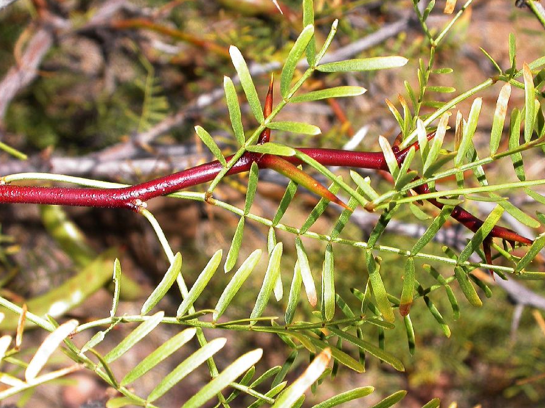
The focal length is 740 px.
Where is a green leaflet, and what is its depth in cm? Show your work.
Location: (364, 64)
Opposite edges: (315, 68), (407, 61)
Apparent size = √((407 − 315)² + (68 − 61)²) = 92 px
True size ≈ 1.4 cm
Depth = focal length × true size ÷ apparent size = 740 × 1.4 ÷ 92 = 11.3 cm
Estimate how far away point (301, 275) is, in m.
0.123
